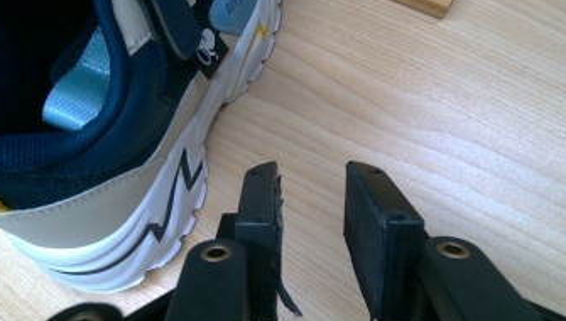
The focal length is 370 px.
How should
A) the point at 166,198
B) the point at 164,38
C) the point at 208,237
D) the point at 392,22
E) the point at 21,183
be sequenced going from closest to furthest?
1. the point at 21,183
2. the point at 164,38
3. the point at 166,198
4. the point at 208,237
5. the point at 392,22

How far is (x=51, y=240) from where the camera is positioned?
0.448 ft

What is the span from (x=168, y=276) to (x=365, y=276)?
0.122 metres

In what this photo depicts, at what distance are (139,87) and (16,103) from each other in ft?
0.179

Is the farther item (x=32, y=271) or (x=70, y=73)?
(x=32, y=271)

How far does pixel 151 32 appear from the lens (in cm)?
12.8

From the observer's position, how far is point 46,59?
15.4 cm

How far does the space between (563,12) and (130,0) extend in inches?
8.48

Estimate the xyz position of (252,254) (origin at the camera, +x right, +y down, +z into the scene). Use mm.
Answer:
(-6, 20, 78)

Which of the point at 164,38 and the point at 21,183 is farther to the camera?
the point at 164,38

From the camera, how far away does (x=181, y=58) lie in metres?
0.132

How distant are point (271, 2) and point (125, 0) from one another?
100mm

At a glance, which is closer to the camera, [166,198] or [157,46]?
[157,46]

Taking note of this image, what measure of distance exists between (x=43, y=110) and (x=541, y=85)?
22.7cm

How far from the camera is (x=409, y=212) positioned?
0.257 feet

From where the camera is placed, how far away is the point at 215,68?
154 millimetres

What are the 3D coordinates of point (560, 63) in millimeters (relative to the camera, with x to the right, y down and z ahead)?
(142, -50, 188)

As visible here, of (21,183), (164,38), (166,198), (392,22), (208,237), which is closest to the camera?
(21,183)

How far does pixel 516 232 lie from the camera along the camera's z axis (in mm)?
167

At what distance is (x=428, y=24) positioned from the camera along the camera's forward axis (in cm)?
20.4

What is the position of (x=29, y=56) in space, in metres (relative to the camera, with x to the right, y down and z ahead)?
(-0.102, -0.042, 0.147)

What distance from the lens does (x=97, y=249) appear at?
146 mm

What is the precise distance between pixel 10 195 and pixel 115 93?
44mm
